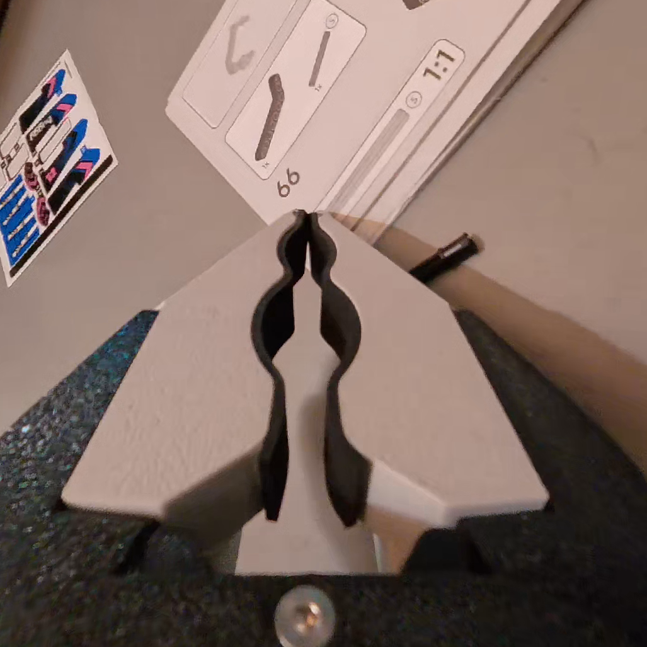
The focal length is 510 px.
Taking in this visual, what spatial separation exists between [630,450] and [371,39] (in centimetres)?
12.6

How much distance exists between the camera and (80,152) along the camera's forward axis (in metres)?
0.213

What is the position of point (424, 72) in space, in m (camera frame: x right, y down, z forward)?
(0.028, -0.072, 0.135)

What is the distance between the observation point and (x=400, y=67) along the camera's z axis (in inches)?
5.46

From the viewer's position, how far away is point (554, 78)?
121 millimetres

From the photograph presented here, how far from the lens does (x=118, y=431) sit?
0.246ft

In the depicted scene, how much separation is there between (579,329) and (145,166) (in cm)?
16.2

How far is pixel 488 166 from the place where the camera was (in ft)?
0.420

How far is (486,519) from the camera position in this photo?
6.7 centimetres

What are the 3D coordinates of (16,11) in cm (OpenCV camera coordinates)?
(-16.5, -17.1, 25.2)

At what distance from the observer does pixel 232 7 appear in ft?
0.569

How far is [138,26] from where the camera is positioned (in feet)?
0.658

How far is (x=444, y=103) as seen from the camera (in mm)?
133

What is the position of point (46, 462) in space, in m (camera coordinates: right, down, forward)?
(-0.038, 0.018, 0.071)
